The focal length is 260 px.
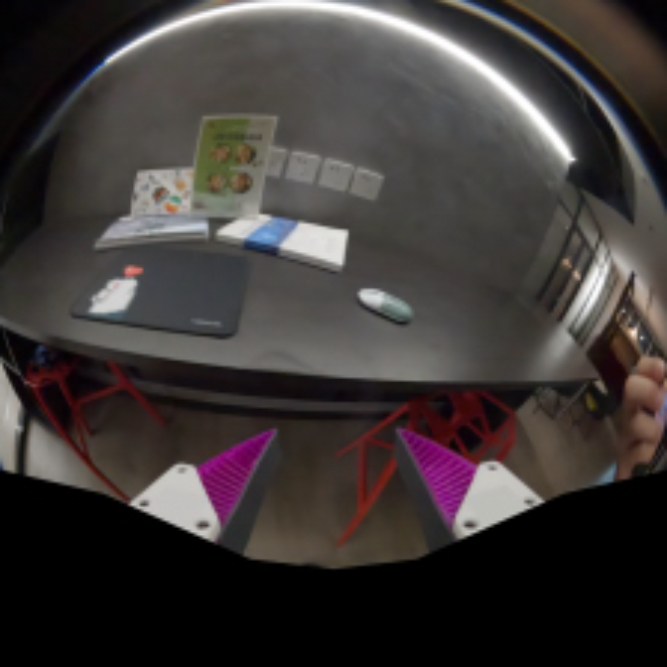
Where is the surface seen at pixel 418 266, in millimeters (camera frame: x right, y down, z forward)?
(281, -221, 819)

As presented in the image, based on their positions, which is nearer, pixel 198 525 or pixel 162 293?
pixel 198 525

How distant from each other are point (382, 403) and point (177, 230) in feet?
4.392

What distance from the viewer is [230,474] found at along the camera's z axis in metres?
0.103

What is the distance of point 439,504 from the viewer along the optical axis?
0.248 ft

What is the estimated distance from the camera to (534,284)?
327.7 cm

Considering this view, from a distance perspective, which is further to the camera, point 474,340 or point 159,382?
point 159,382

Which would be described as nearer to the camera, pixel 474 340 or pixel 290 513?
pixel 474 340

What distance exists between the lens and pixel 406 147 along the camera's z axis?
0.643 metres

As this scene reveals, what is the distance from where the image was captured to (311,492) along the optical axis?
1073 mm

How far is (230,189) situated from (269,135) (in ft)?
0.599

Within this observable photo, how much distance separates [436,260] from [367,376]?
76.8 cm

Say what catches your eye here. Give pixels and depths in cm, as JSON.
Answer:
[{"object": "black mouse mat", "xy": [168, 290], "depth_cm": 34.1}, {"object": "grey table", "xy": [448, 334], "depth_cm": 50.1}, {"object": "small grey-green mouse", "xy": [385, 302], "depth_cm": 47.3}, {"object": "upright card", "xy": [236, 159], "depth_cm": 54.0}]

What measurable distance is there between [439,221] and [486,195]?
9.92 inches

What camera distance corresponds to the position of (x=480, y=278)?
101.5 cm

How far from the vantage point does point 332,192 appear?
0.716 metres

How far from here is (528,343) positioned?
65.5 centimetres

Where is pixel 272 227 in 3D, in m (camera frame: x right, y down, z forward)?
(-0.159, -0.272, 0.625)
